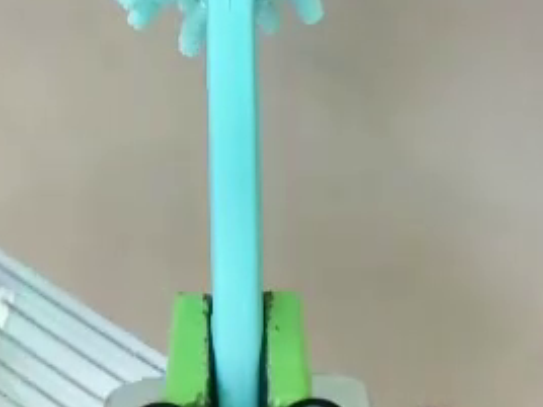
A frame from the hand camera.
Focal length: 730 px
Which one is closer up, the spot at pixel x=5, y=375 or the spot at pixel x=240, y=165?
Between the spot at pixel x=240, y=165 and the spot at pixel x=5, y=375, the nearer to the camera turns out to be the spot at pixel x=240, y=165.
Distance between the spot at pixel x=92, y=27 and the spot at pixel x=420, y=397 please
The distance of the spot at pixel x=92, y=27 from the spot at pixel x=420, y=397 is about 336 millimetres.
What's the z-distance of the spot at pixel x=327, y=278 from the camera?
The distance from the camera to the spot at pixel x=327, y=278 is 467 millimetres.
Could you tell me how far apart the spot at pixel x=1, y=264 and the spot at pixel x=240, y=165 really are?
The spot at pixel x=240, y=165 lies at a distance from the spot at pixel x=1, y=264 of about 615 millimetres.
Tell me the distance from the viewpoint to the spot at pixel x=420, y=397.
Relative to the camera, the spot at pixel x=420, y=397 sits at a depth of 458 millimetres.
